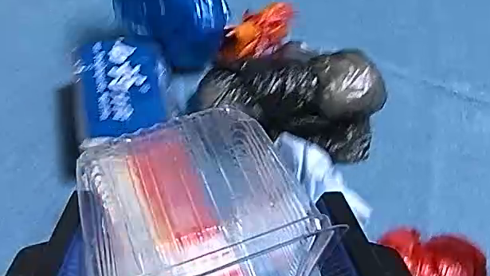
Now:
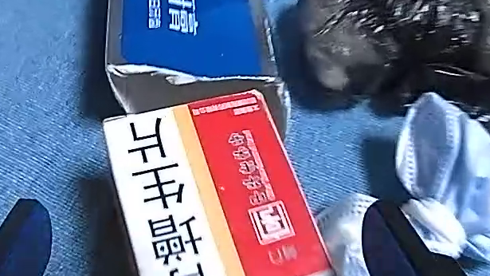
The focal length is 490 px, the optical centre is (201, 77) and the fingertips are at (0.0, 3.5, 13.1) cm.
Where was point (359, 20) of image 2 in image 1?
[235, 96]
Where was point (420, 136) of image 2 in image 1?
[276, 166]
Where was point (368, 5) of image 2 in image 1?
[241, 86]
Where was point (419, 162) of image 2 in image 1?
[277, 182]
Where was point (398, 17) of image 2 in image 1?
[260, 91]
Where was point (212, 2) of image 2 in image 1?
[138, 99]
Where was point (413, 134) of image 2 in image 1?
[273, 165]
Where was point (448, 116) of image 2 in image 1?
[295, 151]
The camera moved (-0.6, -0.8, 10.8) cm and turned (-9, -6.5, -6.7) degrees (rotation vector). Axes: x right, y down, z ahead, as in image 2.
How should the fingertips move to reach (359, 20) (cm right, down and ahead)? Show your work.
In image 1: (235, 96)
Lens distortion: too large to triangulate
Estimated depth ≈ 18.2 cm
Right of the camera ≈ 6.1 cm
Down from the camera ≈ -2.2 cm
Offset = (right, down, depth) - fingertips = (6.1, -2.2, 18.2) - (0.0, 3.5, 13.1) = (6.1, -5.7, 5.1) cm
Is that point where the fingertips would close? no
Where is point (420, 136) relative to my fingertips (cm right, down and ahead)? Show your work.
In image 1: (276, 166)
Lens distortion: too large to triangulate
Estimated depth ≈ 16.4 cm
Right of the camera ≈ 7.9 cm
Down from the camera ≈ 2.1 cm
Offset = (right, down, depth) - fingertips = (7.9, 2.1, 16.4) - (0.0, 3.5, 13.1) = (7.9, -1.4, 3.3) cm
Is that point where the fingertips would close? no
